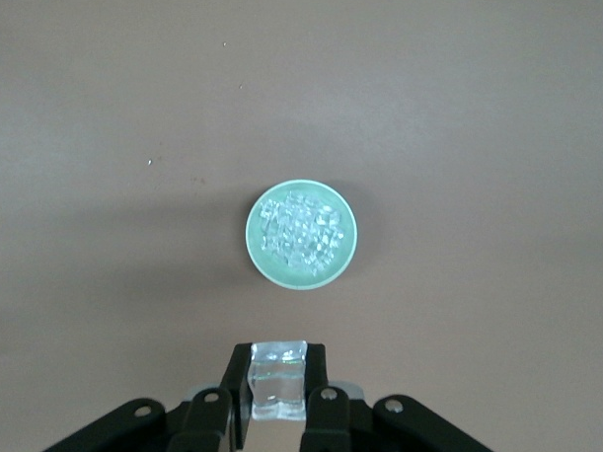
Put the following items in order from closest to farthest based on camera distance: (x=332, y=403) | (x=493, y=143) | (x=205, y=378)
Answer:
(x=332, y=403)
(x=493, y=143)
(x=205, y=378)

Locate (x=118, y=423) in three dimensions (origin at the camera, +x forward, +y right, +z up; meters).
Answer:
(0.103, -0.049, -0.054)

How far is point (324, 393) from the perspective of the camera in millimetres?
117

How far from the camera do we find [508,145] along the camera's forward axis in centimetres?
49.2

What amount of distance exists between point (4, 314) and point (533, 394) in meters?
0.768

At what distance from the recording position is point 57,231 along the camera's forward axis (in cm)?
51.3

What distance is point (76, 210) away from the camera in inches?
20.00

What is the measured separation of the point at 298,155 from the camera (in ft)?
1.623

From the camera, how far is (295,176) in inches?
19.66

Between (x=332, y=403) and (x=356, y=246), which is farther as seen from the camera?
(x=356, y=246)

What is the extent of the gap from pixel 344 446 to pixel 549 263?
544mm

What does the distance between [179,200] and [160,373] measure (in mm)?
253

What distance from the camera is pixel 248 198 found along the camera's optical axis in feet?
1.656

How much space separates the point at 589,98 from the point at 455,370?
16.00 inches

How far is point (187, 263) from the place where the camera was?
52.0 centimetres

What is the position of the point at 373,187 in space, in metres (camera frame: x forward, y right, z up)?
(0.502, 0.095, 0.051)

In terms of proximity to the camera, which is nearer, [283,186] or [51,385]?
[283,186]
